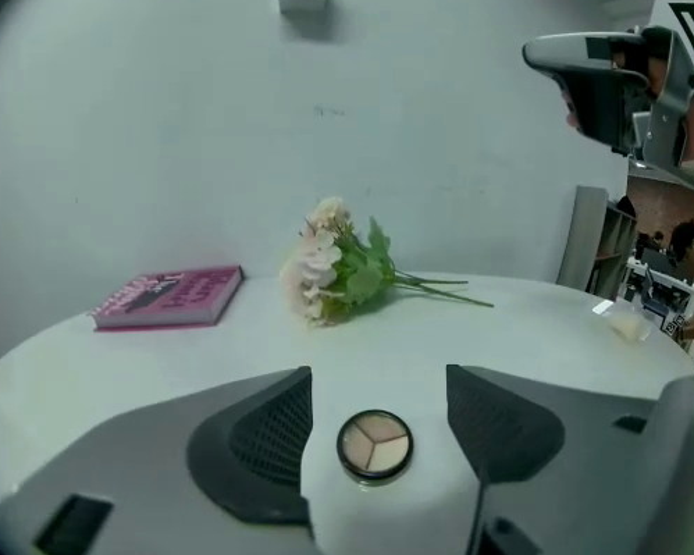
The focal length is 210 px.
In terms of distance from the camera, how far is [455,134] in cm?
36.5

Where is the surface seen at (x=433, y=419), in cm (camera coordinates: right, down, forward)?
(6.7, 11.8, 14.5)

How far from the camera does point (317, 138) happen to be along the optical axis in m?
0.337

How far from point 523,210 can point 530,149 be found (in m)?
0.186

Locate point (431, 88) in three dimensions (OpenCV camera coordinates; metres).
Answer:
(0.164, -0.399, 0.320)

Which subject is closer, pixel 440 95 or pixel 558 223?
pixel 440 95

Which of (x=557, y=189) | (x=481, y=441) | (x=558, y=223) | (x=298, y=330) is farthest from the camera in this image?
(x=558, y=223)

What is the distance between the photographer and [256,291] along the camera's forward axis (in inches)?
14.30

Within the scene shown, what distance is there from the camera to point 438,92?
1.067 feet

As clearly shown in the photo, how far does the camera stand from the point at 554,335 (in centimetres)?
20.5

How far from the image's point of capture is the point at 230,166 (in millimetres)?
330

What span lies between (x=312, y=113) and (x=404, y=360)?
1.368 ft

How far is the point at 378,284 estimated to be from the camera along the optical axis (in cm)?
27.8

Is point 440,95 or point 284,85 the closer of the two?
point 284,85

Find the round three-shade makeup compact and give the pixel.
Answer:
(374,445)

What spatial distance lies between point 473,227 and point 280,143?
47.1cm

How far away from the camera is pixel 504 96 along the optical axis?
0.335 meters

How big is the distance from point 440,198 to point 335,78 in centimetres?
32.4
